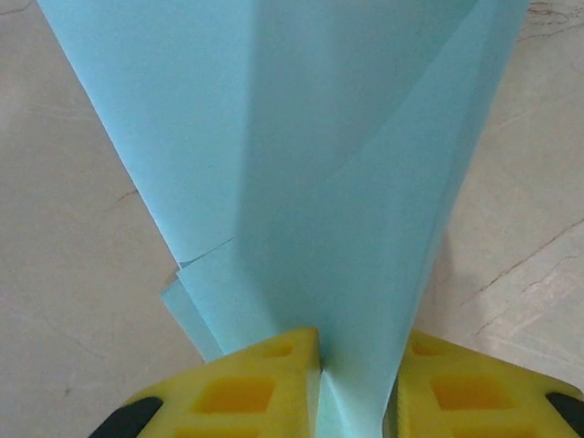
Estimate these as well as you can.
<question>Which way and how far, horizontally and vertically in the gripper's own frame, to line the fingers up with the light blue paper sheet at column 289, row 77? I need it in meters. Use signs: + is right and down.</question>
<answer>(-0.014, -0.051)</answer>
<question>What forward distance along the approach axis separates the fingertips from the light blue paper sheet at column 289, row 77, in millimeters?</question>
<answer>32</answer>
